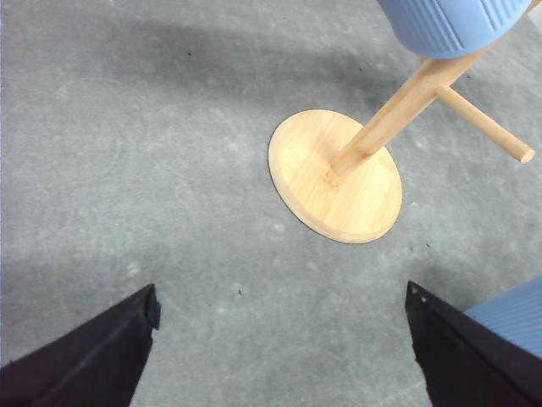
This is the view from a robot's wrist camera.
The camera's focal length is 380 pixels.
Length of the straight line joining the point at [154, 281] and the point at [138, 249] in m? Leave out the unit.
0.026
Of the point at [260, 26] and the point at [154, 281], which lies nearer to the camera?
point at [154, 281]
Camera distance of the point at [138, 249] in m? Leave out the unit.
0.283
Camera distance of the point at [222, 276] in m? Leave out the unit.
0.299
